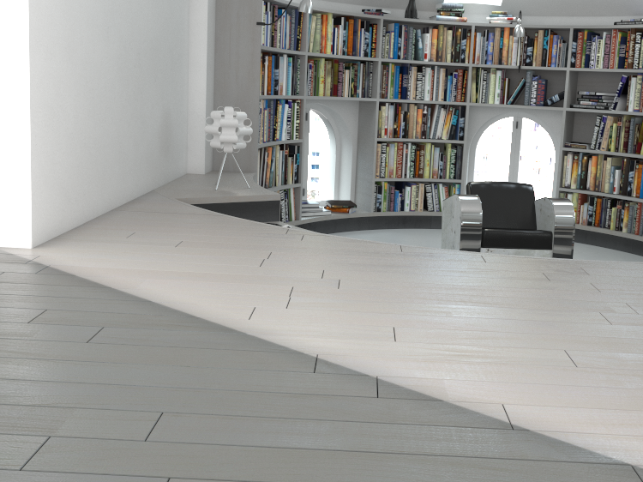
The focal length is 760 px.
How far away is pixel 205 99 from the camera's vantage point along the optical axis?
5.51m

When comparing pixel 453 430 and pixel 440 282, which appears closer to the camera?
pixel 453 430

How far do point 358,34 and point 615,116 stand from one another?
2543 mm

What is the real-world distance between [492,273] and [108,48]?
2199 mm

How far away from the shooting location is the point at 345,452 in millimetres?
1489

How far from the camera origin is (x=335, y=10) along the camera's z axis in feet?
22.1

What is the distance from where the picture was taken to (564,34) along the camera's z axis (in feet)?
23.9

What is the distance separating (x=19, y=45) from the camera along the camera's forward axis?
115 inches

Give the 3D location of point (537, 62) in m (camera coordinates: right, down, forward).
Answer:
(2.09, -1.73, 7.17)

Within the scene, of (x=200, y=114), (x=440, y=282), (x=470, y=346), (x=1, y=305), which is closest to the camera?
(x=470, y=346)

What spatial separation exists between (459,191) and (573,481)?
6.33m

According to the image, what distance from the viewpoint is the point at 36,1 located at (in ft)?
9.68

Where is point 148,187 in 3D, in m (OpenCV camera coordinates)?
(-1.04, -0.33, 4.65)

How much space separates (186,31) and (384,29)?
8.05 ft

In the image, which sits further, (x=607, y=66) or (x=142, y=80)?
(x=607, y=66)

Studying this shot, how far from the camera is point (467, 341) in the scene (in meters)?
2.15

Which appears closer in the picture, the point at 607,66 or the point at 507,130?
the point at 607,66

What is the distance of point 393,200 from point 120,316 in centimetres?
543

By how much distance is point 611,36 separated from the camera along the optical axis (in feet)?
22.2

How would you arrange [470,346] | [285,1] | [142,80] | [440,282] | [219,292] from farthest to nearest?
1. [285,1]
2. [142,80]
3. [440,282]
4. [219,292]
5. [470,346]

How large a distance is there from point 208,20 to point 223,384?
4.16 metres

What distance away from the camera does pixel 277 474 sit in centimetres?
140

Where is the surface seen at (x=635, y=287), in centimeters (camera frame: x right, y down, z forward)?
(118, 18, 281)
